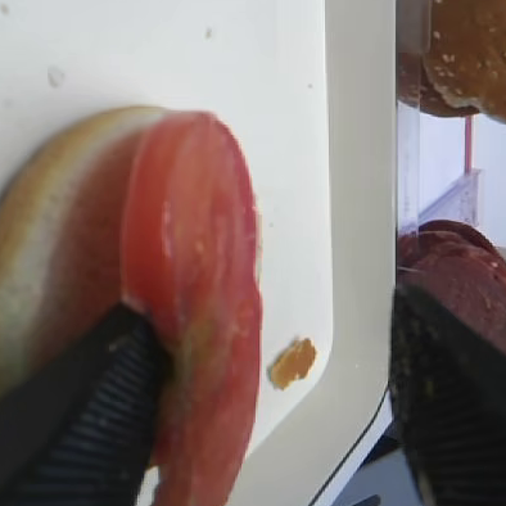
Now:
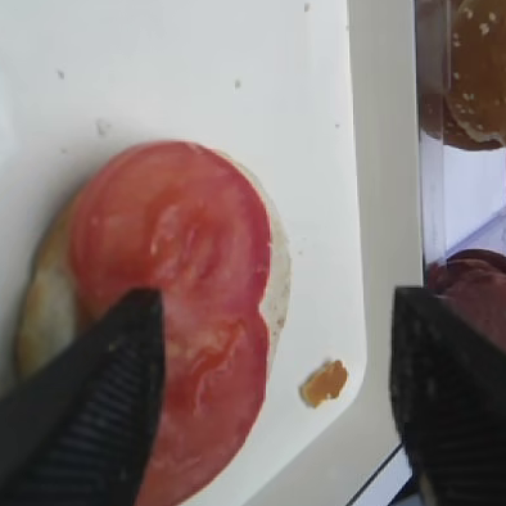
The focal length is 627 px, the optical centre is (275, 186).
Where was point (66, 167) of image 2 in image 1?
[9, 124]
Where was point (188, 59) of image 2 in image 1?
[153, 1]
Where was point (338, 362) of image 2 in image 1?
[307, 341]
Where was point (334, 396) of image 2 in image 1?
[302, 376]
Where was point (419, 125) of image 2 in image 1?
[396, 88]
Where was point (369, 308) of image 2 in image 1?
[337, 283]
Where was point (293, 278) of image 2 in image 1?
[263, 252]
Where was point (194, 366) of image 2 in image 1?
hidden
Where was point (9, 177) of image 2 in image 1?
out of view
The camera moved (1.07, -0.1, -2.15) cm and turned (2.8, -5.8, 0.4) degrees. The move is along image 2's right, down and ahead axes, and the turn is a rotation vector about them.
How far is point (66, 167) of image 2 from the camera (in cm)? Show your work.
Match in image 1: (9, 124)
Lens distortion: small
With the camera's turn undone = (9, 124) rotated by (-2.8, 5.8, -0.4) degrees = (82, 158)
Shift in x = 82 - 66 = 16 px
Pixels from centre = 82 - 275 = -193 px
Depth = (focal length * move right - pixels from centre * move ahead) / shift = (627 * 1.07 - (-193) * (-2.15)) / 16 = (670.89 - 414.95) / 16 = 255.94 / 16 = 16.0 cm
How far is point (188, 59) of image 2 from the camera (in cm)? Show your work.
Match in image 1: (153, 1)
Lens distortion: small
With the camera's turn undone = (153, 1) rotated by (-2.8, 5.8, -0.4) degrees = (218, 37)
Shift in x = 218 - 188 = 30 px
Pixels from centre = 218 - 275 = -57 px
Depth = (focal length * move right - pixels from centre * move ahead) / shift = (627 * 1.07 - (-57) * (-2.15)) / 30 = (670.89 - 122.55) / 30 = 548.34 / 30 = 18.3 cm
